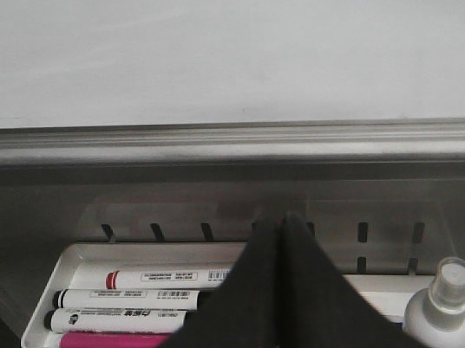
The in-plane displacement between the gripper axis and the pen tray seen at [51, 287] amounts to 173 millimetres to the left and 155 millimetres down.
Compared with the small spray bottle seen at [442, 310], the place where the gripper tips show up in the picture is higher.
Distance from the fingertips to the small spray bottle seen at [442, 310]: 186 millimetres.
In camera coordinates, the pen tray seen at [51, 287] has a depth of 326 millimetres.
